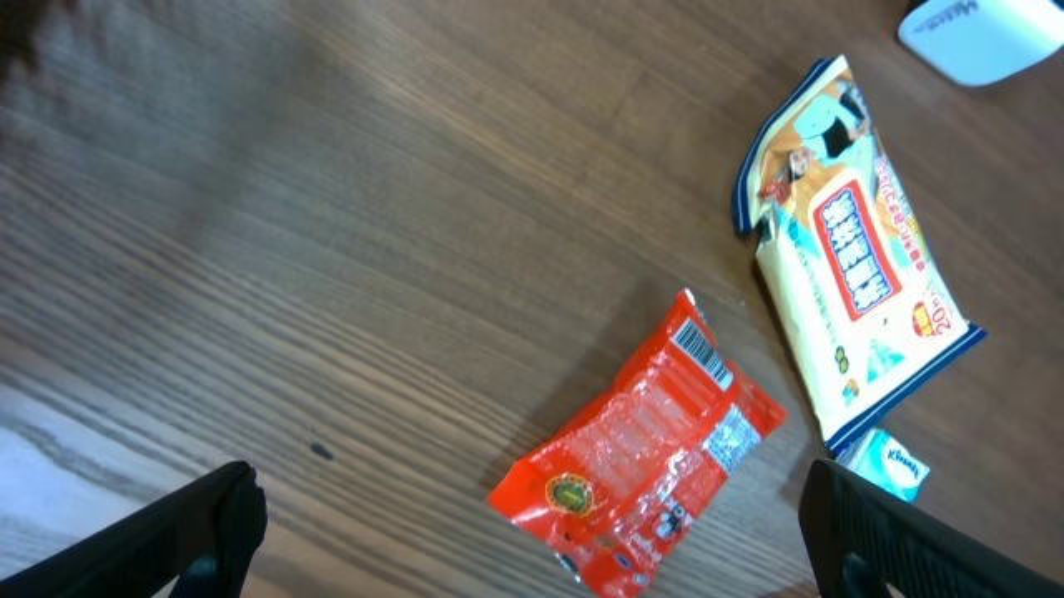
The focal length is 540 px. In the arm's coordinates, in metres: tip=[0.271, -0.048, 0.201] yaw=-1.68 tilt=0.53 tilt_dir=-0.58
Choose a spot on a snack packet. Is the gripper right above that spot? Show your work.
Snack packet: at (607, 492)
Spot straight below the gripper: (432, 361)
Gap right in the image ≈ 0.097 m
Gap up in the image ≈ -0.074 m
Image right, in the arm's axes = (cos(yaw), sin(yaw)) = (cos(-1.68), sin(-1.68)) = (-0.109, -0.994)
Image up, in the arm's axes = (-sin(yaw), cos(yaw)) = (0.994, -0.109)
Move = gap right × image right + gap up × image up = 0.097 × (-0.109, -0.994) + (-0.074) × (0.994, -0.109) = (-0.084, -0.088) m
Target = tip + move = (0.271, -0.048) + (-0.084, -0.088) = (0.187, -0.136) m
Length of the move = √((-0.084)² + (-0.088)²) = 0.122 m
Lined up (within 0.02 m)? 0.122 ≥ 0.02, so no
